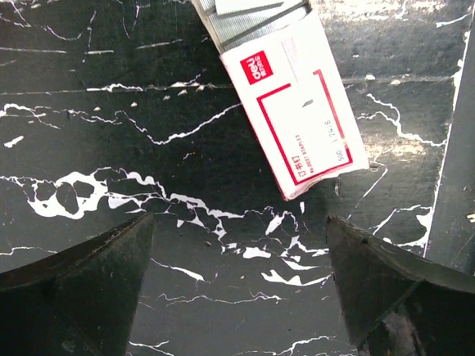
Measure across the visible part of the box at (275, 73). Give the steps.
True size ≈ 3.8 cm
Opposite edges: (237, 92), (329, 48)
Apparent size = √((329 - 237)² + (92 - 48)²) = 102 px
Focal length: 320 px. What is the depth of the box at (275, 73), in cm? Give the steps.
Distance = focal length × true size / apparent size = 320 × 3.8 / 102 = 11.9 cm
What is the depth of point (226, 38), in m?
0.123
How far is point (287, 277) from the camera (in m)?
0.174
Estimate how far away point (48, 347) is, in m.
0.071
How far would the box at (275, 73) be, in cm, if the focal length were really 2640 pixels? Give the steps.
Distance = focal length × true size / apparent size = 2640 × 3.8 / 102 = 98.4 cm
